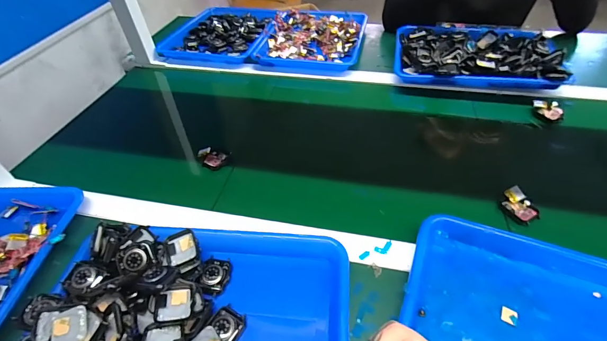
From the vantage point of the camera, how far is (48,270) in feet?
1.375

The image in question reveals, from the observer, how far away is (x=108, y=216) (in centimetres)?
50.9

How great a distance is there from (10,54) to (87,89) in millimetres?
321

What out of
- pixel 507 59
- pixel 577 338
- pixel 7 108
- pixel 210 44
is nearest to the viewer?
pixel 577 338

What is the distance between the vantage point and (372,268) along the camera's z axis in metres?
0.403

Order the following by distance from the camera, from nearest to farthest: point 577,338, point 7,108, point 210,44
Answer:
point 577,338 → point 210,44 → point 7,108

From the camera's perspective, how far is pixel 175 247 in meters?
0.401

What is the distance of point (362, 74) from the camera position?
714 mm

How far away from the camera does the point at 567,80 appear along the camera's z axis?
60.1 cm

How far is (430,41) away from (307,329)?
0.646m

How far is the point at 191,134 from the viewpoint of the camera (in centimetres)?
94.6

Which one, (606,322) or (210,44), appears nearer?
(606,322)

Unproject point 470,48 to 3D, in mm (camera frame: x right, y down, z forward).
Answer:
(348, -254, 687)

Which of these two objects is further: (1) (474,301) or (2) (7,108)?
(2) (7,108)

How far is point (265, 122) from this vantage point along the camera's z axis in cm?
90.6

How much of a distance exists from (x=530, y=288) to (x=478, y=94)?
0.422 m

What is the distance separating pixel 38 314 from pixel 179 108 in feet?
2.113

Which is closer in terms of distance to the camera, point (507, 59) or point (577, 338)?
point (577, 338)

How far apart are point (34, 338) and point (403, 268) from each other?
1.282ft

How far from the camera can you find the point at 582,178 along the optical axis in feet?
4.212

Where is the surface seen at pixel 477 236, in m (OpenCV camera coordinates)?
(0.211, 0.080, 0.398)

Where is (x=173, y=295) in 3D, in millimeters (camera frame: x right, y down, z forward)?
(-139, 135, 354)

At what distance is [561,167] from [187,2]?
6.629 ft
